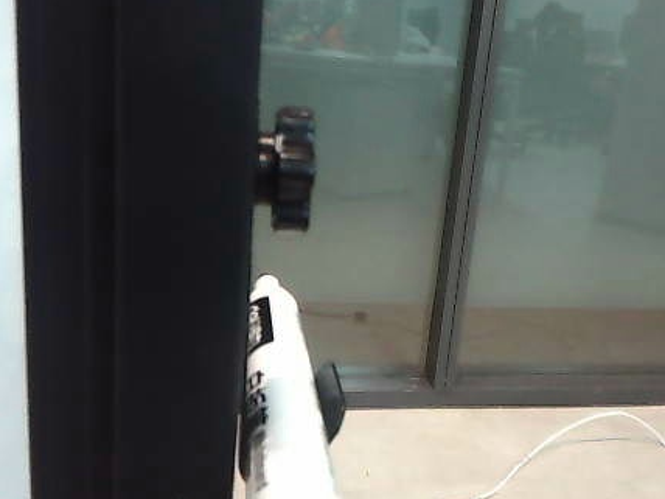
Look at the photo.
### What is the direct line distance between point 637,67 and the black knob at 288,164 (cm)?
165.6 cm

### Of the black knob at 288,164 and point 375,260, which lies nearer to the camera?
the black knob at 288,164

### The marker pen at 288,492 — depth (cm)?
10.9 cm

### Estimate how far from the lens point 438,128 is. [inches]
61.8 in

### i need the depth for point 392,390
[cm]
176.4 cm

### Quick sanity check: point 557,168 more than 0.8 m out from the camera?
yes

